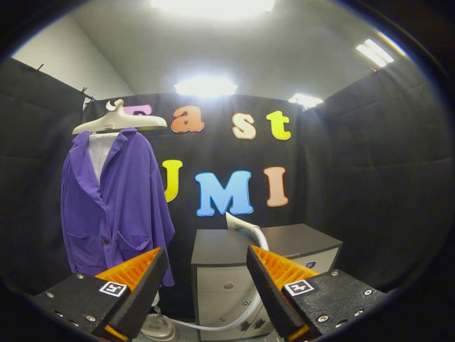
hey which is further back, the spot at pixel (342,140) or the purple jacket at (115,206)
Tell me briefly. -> The spot at pixel (342,140), by depth.
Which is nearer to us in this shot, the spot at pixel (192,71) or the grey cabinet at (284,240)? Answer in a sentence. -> The grey cabinet at (284,240) sits closer.
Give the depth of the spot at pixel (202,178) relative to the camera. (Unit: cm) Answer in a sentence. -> Its depth is about 99.8 centimetres.
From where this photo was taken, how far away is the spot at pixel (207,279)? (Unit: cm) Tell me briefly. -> About 37.3 centimetres.
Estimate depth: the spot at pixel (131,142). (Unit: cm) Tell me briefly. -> Approximately 43.3 centimetres.
